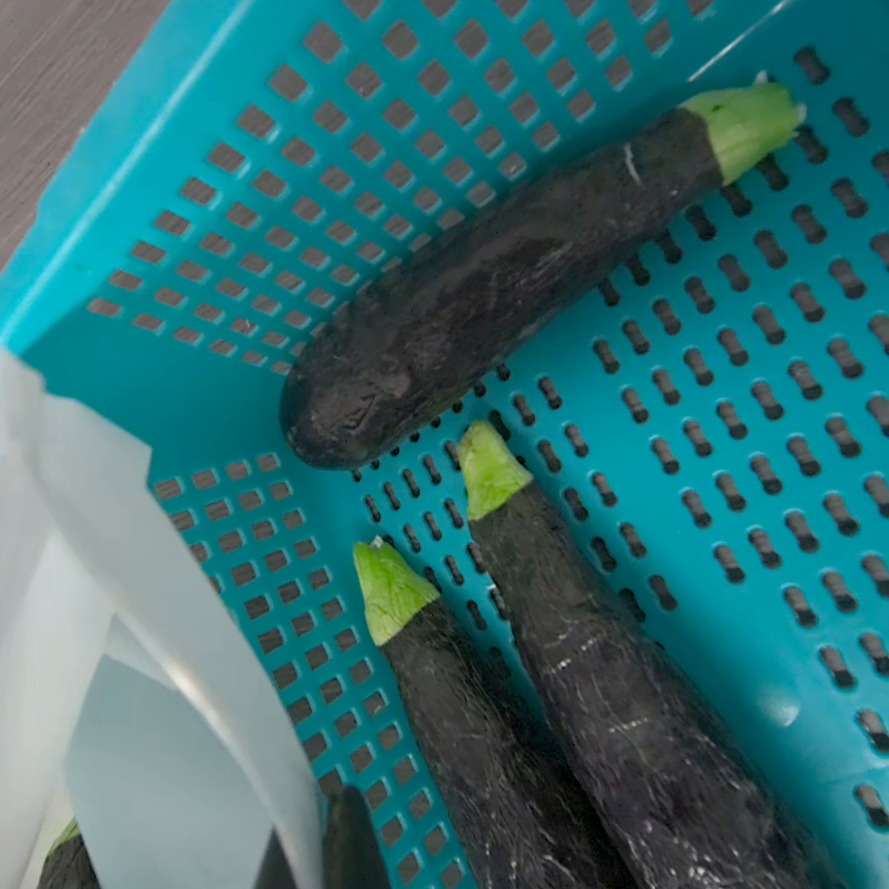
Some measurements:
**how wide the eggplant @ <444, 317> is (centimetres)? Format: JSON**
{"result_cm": 3.0}

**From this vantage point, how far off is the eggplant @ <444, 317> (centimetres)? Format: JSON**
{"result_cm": 17.5}

